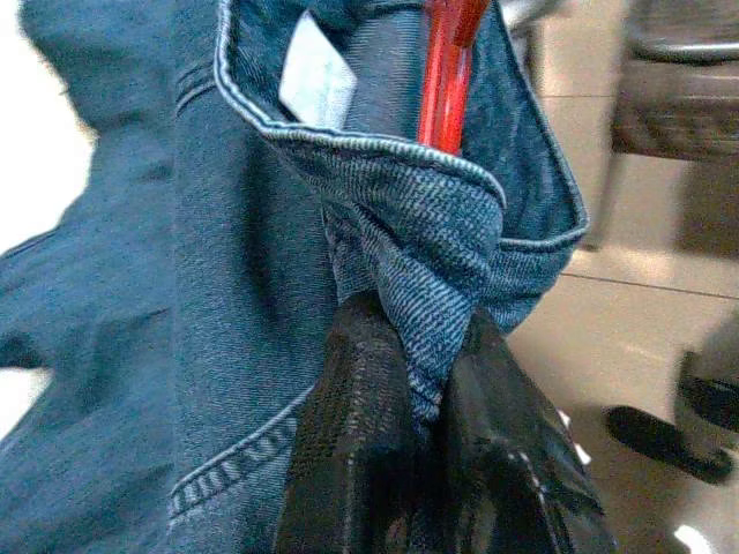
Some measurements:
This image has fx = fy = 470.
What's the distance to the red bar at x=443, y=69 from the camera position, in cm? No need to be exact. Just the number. 10
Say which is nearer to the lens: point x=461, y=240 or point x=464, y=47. point x=461, y=240
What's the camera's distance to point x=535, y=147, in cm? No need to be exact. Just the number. 12
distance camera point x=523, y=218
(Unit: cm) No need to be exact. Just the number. 12
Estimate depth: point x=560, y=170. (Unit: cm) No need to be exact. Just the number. 11
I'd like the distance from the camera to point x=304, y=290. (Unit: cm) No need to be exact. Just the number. 12
